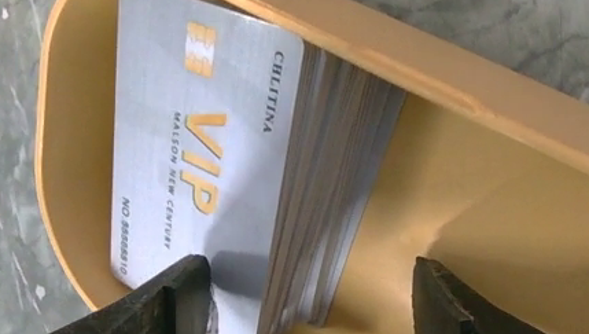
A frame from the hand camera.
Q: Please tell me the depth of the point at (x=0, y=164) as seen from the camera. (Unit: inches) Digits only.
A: 10.4
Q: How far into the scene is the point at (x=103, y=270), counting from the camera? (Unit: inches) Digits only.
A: 7.0
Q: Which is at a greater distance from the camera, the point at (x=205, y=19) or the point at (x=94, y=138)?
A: point at (x=94, y=138)
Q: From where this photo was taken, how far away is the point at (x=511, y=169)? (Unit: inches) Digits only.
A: 5.2
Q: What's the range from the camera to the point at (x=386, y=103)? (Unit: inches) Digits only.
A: 5.6
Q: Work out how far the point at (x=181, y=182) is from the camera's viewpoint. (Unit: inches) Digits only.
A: 6.0
